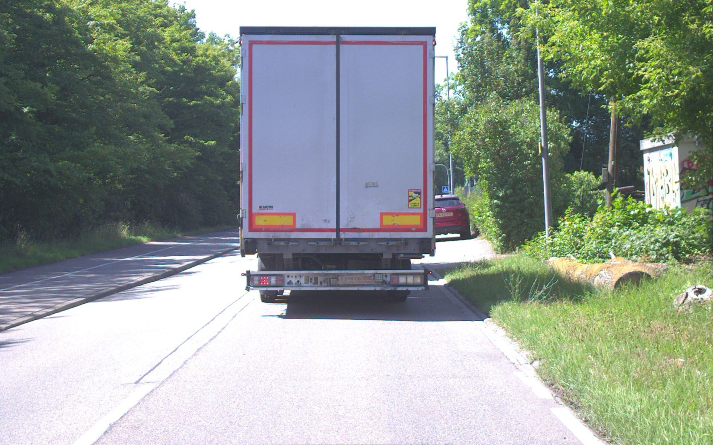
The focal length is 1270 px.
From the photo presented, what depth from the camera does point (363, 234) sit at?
53.0ft

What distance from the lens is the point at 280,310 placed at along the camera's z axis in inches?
666

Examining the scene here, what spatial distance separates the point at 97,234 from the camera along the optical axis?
52.8 meters

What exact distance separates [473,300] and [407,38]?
5008mm

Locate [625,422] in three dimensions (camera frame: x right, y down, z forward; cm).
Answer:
(168, 126, 787)

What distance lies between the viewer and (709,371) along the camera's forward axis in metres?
9.48

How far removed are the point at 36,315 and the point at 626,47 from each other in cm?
977

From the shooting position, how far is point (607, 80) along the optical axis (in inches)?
801

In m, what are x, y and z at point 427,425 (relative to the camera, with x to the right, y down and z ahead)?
(0.50, 1.39, 8.61)

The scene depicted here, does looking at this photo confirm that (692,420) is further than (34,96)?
No

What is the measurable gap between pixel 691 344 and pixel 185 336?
6363 mm

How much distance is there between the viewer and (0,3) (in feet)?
135

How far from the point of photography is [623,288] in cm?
1563

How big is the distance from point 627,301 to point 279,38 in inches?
212

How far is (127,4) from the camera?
58240 mm

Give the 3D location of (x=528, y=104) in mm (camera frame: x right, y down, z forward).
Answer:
(4637, -2996, 33890)

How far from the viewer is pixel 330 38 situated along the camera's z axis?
16.0 metres

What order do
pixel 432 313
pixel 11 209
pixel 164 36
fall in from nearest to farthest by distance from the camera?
1. pixel 432 313
2. pixel 11 209
3. pixel 164 36

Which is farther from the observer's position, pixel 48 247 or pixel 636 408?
pixel 48 247

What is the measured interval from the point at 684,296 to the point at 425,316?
149 inches

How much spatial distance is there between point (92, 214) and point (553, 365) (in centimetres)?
4731

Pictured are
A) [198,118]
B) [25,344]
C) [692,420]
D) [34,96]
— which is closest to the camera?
[692,420]

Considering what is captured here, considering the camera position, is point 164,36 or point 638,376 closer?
point 638,376
